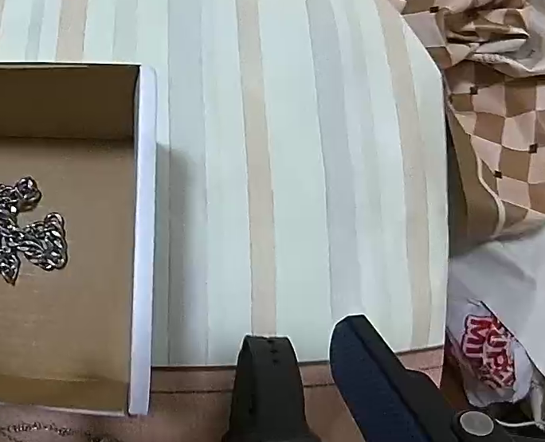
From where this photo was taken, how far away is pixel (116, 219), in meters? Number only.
0.220
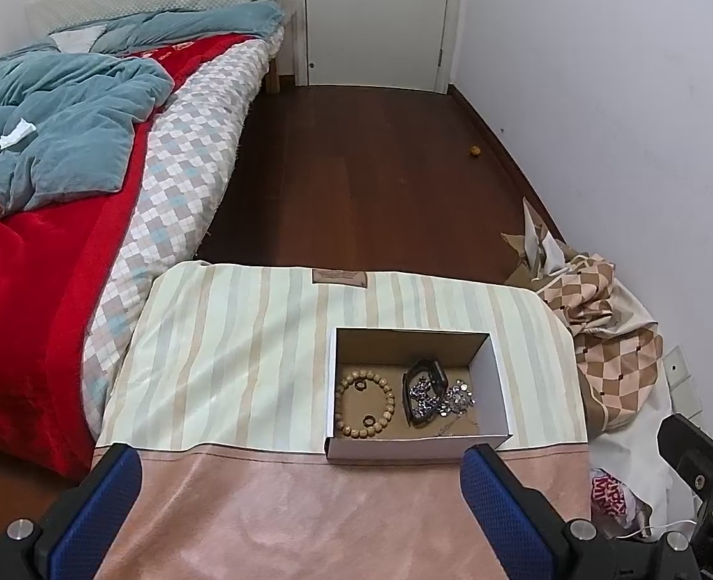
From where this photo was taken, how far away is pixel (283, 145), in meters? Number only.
1.673
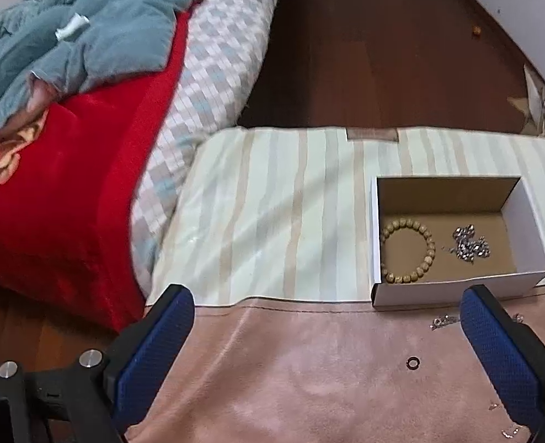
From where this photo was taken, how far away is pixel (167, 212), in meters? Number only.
0.456
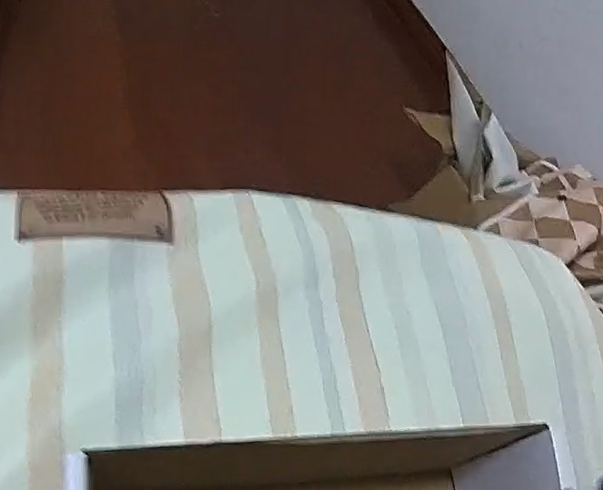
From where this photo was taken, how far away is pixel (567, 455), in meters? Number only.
0.287
